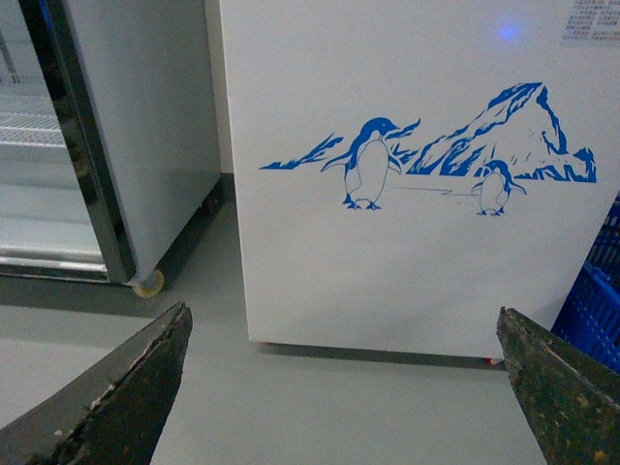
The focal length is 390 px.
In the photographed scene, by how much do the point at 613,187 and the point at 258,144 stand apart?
0.46 m

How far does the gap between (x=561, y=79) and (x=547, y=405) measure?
1.546 feet

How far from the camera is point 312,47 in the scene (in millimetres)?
439

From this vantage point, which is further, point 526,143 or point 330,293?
point 330,293

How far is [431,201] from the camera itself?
1.680 feet

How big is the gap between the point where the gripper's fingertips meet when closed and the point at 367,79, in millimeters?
408

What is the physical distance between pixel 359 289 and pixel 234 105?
0.32 meters

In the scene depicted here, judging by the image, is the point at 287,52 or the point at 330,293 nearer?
the point at 287,52

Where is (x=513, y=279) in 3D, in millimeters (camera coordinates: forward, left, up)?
(562, -299, -61)

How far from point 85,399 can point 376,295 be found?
55.0cm

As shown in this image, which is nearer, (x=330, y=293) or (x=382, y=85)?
(x=382, y=85)

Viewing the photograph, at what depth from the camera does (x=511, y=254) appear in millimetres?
539

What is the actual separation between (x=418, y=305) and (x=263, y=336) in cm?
25.7

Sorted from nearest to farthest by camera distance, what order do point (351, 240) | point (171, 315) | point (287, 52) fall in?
1. point (171, 315)
2. point (287, 52)
3. point (351, 240)

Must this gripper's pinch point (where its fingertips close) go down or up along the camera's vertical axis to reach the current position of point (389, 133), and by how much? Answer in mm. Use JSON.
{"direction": "up", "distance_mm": 150}

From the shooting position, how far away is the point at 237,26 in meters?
0.44

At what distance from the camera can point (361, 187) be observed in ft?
1.68

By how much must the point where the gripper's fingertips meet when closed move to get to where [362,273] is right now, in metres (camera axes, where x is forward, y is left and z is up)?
(0.473, -0.070, -0.031)

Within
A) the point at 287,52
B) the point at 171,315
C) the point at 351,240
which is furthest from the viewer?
the point at 351,240

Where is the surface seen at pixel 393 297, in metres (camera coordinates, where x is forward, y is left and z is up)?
(0.593, -0.129, -0.092)

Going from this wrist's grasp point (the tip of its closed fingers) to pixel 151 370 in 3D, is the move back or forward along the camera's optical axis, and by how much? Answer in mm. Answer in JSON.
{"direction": "back", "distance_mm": 23}

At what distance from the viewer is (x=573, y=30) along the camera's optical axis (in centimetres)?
40.9

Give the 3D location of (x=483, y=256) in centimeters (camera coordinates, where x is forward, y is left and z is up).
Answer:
(54.4, -24.6, -2.6)

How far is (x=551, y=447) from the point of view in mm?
80

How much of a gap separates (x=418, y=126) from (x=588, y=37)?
0.19 m

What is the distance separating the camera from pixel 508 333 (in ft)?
0.31

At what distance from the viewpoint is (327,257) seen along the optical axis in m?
0.57
